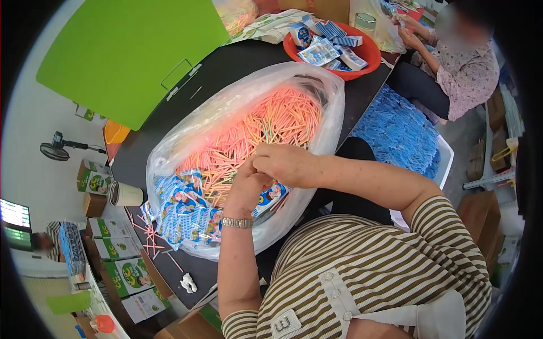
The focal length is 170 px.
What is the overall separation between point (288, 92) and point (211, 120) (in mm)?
226

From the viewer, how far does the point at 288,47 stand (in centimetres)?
40.1

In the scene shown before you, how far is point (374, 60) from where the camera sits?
338mm

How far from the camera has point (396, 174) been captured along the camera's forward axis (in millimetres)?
222

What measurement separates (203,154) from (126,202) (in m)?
0.34

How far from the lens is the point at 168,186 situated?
0.45m

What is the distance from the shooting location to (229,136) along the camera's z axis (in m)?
0.46

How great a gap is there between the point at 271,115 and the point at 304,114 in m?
0.09

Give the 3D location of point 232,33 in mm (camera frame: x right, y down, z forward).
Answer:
(-144, -641, 579)

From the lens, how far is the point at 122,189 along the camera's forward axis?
0.43 m

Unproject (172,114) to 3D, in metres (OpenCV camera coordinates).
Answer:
(-0.355, -0.234, 0.574)

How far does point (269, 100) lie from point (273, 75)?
116 mm

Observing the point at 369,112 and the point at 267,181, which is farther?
the point at 369,112

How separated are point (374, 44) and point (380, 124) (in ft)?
1.01

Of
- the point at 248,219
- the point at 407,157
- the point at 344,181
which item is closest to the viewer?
the point at 344,181

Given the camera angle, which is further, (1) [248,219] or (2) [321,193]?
(2) [321,193]

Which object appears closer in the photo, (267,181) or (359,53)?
(267,181)

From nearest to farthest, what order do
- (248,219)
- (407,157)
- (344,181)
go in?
(344,181), (248,219), (407,157)

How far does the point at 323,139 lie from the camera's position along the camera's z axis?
12.19 inches

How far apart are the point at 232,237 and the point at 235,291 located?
10.2cm

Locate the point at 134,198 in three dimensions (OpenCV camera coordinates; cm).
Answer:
(-46.8, 8.6, 49.0)

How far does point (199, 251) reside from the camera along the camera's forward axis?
0.43m

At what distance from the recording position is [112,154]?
2.158 ft
